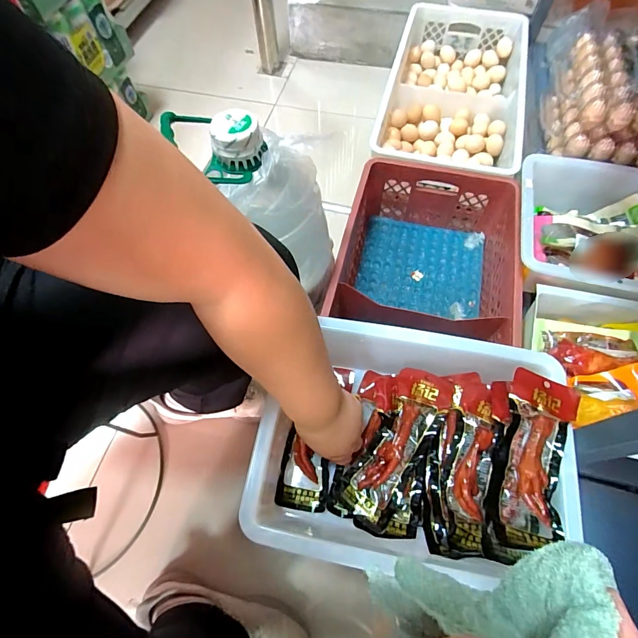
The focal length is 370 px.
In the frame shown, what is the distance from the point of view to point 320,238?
59.7 cm

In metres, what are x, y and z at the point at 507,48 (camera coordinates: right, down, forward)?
(0.564, -0.808, 1.115)

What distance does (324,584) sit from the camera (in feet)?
2.097

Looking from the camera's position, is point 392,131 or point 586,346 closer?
point 586,346

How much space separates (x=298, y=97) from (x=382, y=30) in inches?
13.70

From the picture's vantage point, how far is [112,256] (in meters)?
0.198

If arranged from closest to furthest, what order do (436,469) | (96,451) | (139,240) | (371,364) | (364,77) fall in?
(139,240) → (436,469) → (371,364) → (96,451) → (364,77)

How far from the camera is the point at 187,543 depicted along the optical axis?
66.5 centimetres

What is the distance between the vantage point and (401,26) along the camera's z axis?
120.7 centimetres

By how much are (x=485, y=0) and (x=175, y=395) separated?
1.403m

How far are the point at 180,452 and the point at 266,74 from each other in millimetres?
1282

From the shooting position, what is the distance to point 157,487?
710mm

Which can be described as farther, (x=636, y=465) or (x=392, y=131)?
(x=392, y=131)

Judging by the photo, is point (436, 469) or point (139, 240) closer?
point (139, 240)

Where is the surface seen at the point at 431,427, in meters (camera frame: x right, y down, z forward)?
(0.145, 0.140, 0.481)

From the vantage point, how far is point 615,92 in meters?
0.703

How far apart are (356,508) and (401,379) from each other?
0.578 ft

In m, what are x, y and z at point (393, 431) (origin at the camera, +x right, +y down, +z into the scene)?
(0.100, 0.150, 0.497)

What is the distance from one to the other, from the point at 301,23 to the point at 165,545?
5.130ft

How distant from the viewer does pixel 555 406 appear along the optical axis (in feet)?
1.489

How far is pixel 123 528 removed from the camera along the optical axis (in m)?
0.676

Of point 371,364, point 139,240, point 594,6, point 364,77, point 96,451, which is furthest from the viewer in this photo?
point 364,77

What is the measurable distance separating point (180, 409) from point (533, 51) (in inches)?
54.20
